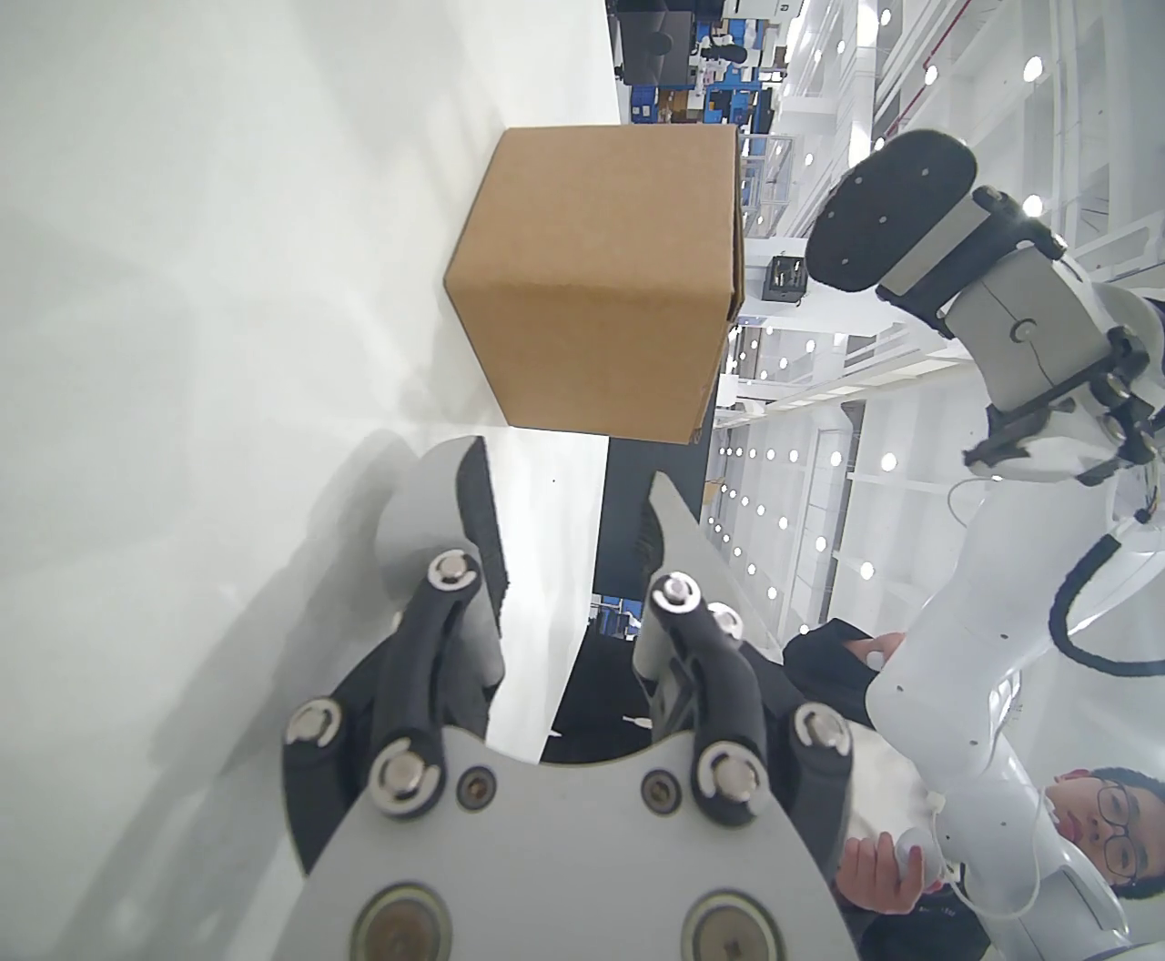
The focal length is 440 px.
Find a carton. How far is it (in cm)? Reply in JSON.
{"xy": [599, 292], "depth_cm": 12.0}
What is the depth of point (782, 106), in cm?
531.9
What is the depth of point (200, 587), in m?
0.062
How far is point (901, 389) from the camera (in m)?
5.489
